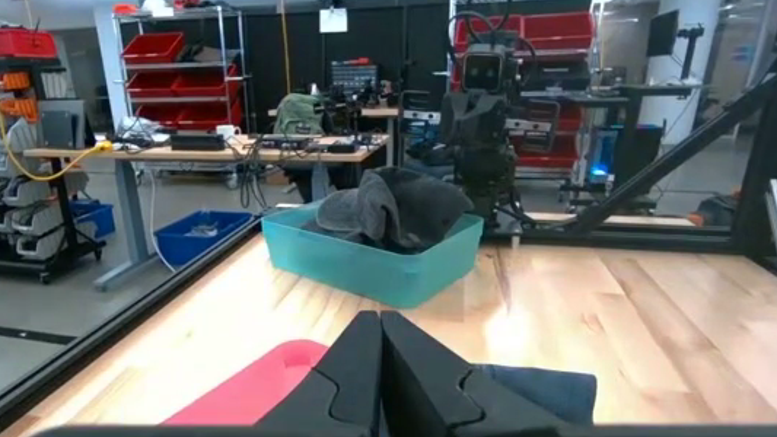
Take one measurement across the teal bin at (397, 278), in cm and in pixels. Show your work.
True size ≈ 27.1 cm
Opposite edges: (270, 252), (473, 263)
Size in pixels = √((473 − 270)² + (263 − 252)²) = 203 px
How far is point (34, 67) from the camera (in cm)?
252.4
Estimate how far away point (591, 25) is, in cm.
331.1
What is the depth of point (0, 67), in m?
2.40
